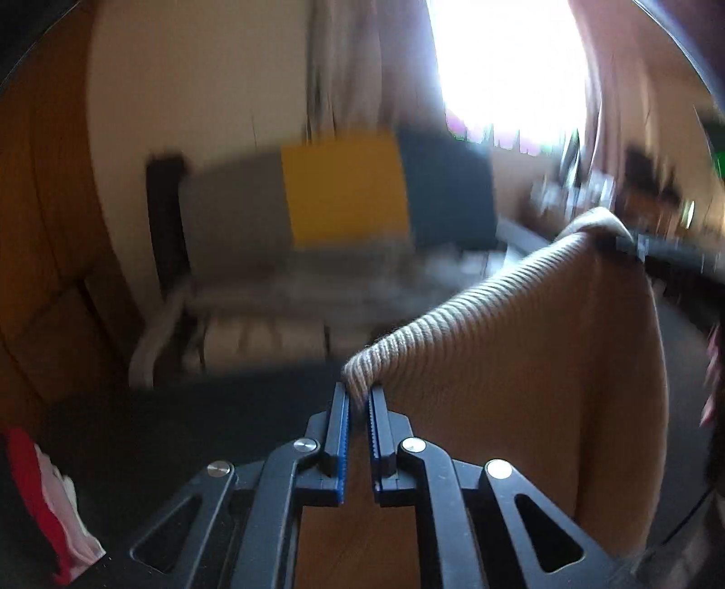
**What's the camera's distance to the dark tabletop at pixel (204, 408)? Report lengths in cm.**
37.3 centimetres.

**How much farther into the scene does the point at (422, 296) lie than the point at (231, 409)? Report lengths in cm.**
31.6 centimetres.

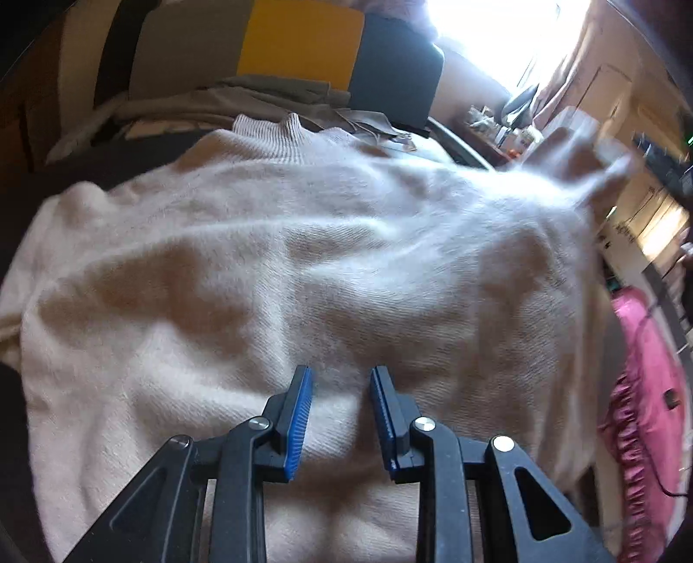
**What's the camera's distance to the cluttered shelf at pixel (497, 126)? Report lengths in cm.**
100.6 centimetres.

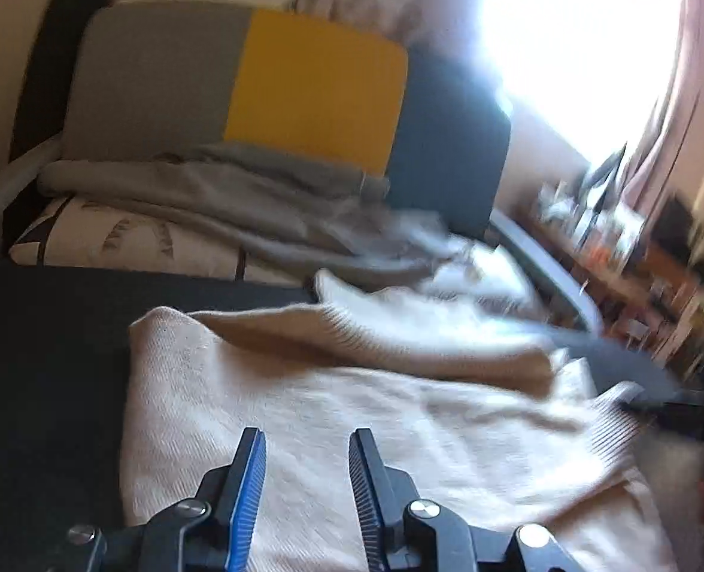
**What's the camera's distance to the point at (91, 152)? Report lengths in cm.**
60.5 centimetres.

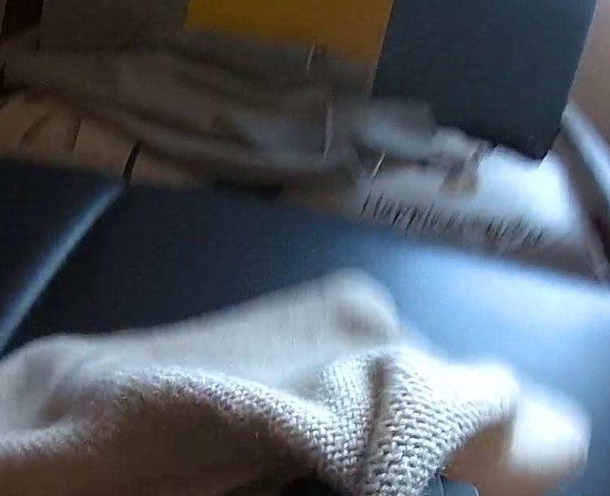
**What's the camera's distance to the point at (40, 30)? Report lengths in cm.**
89.0 centimetres.

